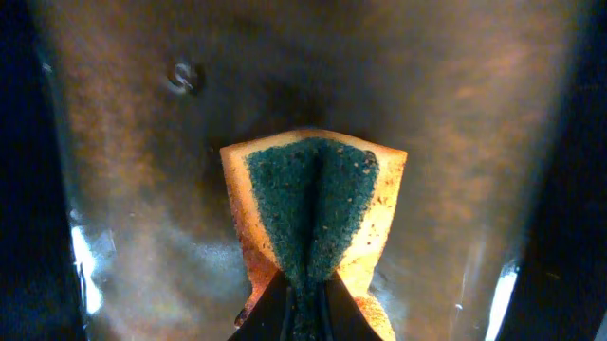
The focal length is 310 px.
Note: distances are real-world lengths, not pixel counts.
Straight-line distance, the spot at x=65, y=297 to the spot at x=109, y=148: 5.6 cm.
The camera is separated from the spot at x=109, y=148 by 10.3 cm.
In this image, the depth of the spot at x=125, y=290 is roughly 11.9 cm.
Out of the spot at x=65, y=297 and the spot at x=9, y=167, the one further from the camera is the spot at x=65, y=297.
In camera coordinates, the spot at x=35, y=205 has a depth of 9.3 cm.
